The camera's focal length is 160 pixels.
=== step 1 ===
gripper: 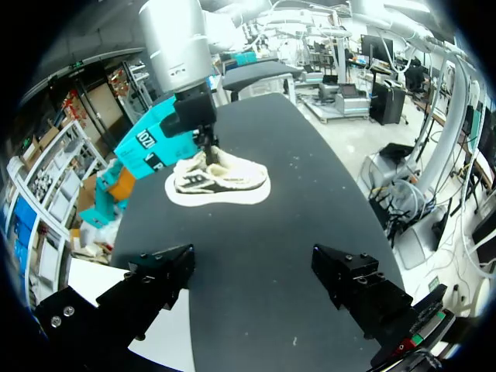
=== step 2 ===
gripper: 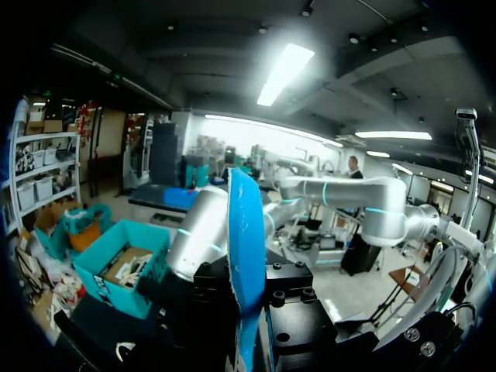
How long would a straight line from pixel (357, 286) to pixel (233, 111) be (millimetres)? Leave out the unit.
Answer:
5268
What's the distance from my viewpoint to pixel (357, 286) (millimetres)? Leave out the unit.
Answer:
1504
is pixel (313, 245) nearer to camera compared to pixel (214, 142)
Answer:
yes
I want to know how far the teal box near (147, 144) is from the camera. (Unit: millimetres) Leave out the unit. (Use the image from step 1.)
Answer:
431
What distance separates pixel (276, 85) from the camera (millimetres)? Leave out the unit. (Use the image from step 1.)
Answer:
2678
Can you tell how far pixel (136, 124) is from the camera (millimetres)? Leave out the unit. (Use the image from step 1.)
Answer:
549
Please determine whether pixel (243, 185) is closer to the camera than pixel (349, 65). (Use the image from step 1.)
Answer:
yes
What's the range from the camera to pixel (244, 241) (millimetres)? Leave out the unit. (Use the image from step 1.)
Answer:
289
